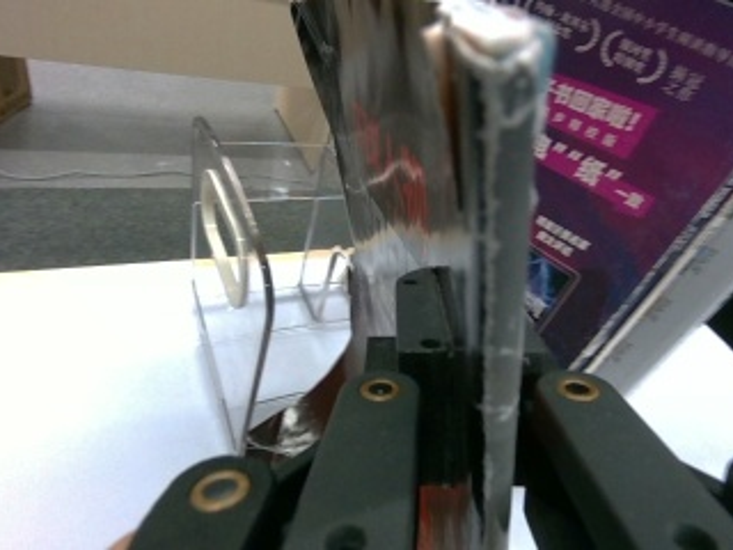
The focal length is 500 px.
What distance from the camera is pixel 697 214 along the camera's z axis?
0.605ft

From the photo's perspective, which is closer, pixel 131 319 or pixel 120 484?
pixel 120 484

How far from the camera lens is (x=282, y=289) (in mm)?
391

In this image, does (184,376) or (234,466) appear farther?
(184,376)

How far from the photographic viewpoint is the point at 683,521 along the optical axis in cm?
4.7

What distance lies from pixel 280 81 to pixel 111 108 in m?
0.712

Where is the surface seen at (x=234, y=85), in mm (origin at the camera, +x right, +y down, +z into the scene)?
(-568, -824, 2213)

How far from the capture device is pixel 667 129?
19.0cm

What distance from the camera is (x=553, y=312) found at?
0.244m

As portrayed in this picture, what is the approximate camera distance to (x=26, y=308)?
1.102ft

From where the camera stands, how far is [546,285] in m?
0.247

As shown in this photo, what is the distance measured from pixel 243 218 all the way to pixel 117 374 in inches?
6.45

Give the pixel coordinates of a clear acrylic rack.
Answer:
(232, 264)

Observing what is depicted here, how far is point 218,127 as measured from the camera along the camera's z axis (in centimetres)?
190.8

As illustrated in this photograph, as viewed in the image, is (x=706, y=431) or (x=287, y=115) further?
(x=287, y=115)

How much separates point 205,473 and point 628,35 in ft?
0.725

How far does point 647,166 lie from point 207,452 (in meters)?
0.268

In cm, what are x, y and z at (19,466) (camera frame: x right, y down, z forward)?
(-17.4, 9.6, 26.3)
